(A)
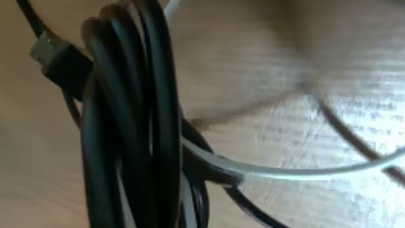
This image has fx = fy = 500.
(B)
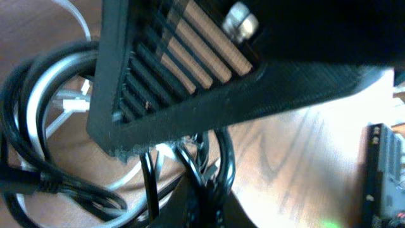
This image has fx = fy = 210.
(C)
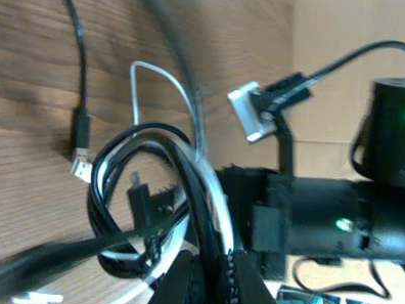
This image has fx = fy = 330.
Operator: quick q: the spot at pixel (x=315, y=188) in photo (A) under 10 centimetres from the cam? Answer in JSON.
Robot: {"value": false}
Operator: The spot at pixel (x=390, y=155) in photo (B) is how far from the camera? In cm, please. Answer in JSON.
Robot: {"value_cm": 34.6}
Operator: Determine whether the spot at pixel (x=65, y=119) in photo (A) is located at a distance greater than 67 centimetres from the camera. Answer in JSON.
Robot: {"value": false}
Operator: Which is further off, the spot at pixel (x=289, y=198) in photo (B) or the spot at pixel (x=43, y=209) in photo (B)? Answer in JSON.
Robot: {"value": "spot at pixel (x=289, y=198) in photo (B)"}
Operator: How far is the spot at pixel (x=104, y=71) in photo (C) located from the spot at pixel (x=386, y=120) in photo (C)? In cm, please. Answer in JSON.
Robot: {"value_cm": 23.1}
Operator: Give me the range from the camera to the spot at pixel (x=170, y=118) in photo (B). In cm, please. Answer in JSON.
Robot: {"value_cm": 5.4}
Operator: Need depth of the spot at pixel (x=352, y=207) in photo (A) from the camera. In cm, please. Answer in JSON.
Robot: {"value_cm": 21.2}
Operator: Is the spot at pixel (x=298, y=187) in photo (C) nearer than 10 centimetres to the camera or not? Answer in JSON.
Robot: {"value": false}
